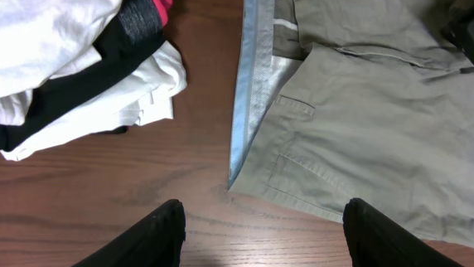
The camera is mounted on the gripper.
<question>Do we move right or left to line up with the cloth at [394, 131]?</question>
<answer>Right, that's it.</answer>
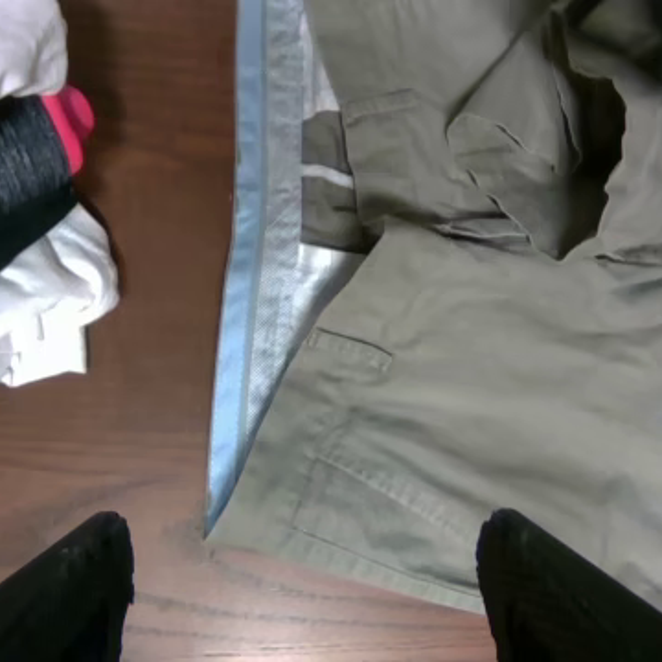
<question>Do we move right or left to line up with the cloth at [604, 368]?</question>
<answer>Right, that's it.</answer>
